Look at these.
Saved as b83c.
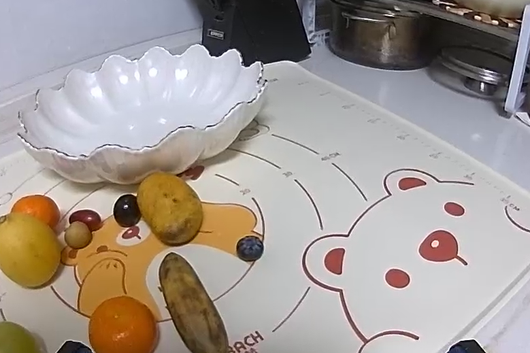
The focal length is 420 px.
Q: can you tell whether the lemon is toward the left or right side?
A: Left.
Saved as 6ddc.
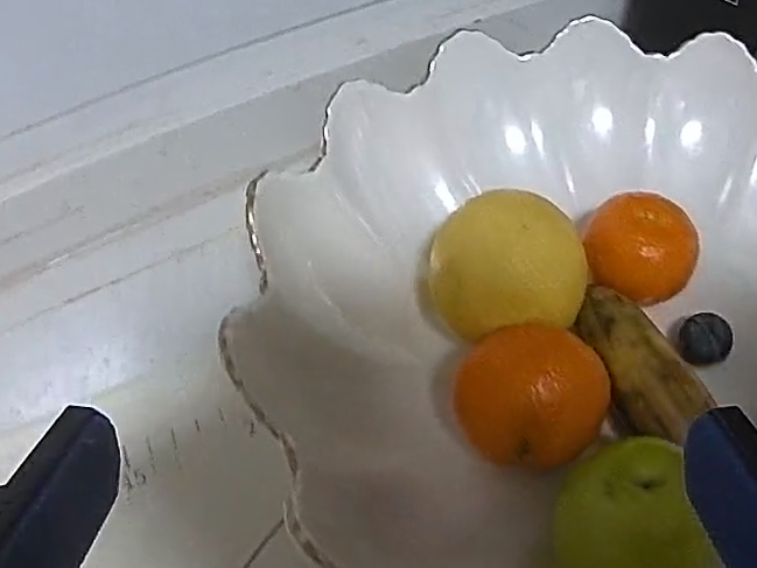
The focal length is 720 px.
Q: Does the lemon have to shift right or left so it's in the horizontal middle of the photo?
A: Left.
